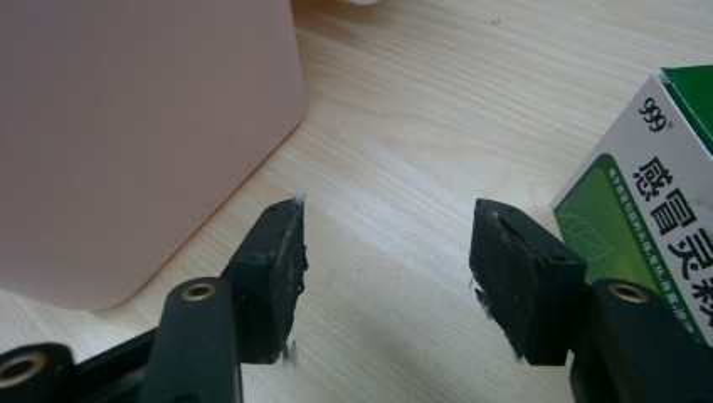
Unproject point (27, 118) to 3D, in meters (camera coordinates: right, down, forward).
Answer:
(-0.083, -0.021, 0.092)

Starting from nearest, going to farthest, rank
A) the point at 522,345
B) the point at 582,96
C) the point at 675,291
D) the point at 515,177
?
the point at 522,345, the point at 675,291, the point at 515,177, the point at 582,96

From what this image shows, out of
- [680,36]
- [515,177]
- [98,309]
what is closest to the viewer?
[98,309]

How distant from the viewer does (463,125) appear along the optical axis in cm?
19.8

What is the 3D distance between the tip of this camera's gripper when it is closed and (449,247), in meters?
0.061

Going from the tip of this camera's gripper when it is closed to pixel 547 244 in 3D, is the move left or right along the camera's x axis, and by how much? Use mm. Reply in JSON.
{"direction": "right", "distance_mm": 31}

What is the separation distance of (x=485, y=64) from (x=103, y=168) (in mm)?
206

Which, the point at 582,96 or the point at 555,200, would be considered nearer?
the point at 555,200

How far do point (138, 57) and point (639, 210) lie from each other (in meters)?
0.161

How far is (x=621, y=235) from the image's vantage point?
0.403ft

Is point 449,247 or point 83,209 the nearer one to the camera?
point 83,209

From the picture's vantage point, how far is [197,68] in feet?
0.415

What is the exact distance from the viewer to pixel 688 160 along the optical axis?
0.318ft

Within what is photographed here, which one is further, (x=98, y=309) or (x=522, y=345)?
(x=98, y=309)

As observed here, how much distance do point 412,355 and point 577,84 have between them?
0.596 ft

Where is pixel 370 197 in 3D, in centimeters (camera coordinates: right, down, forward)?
(0.8, -0.3, 17.7)

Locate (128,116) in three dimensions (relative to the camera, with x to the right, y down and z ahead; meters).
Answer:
(-0.071, -0.027, 0.114)

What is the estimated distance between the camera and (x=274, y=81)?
0.164m

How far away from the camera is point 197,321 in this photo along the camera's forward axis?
61 millimetres

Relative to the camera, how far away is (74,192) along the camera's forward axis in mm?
110

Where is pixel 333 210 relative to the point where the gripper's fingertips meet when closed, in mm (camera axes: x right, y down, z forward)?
(-19, -4, 61)

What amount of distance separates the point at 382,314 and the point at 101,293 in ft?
0.359

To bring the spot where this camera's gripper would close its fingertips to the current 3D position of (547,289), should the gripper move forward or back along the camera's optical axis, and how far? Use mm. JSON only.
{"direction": "back", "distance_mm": 42}

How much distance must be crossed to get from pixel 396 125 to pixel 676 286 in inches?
5.36

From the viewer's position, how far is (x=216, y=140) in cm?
15.0

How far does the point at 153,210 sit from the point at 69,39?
0.066 m

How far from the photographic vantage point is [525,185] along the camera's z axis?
0.178m
